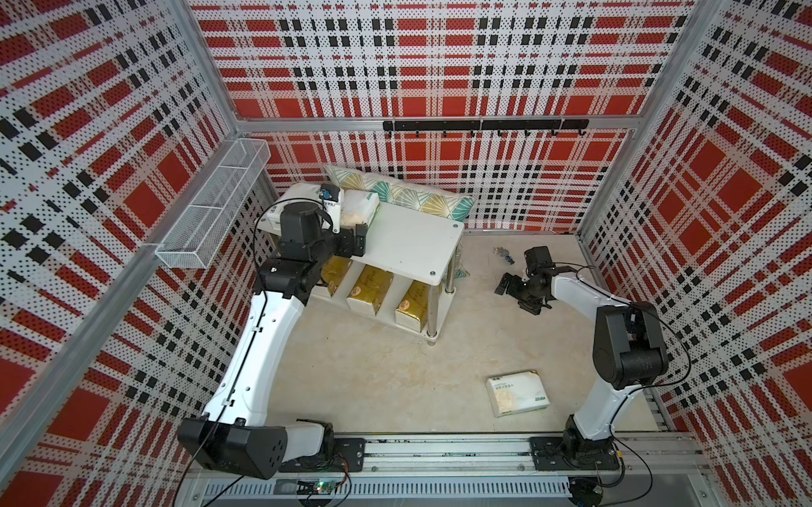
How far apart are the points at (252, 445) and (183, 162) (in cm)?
68.7
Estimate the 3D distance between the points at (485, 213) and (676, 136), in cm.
61.7
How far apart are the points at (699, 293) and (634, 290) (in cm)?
23.2
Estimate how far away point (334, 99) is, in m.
0.878
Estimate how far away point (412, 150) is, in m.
1.012
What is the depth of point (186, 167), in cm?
74.4
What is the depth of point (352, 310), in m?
0.923
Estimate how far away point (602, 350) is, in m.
0.525
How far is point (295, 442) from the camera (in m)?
0.549
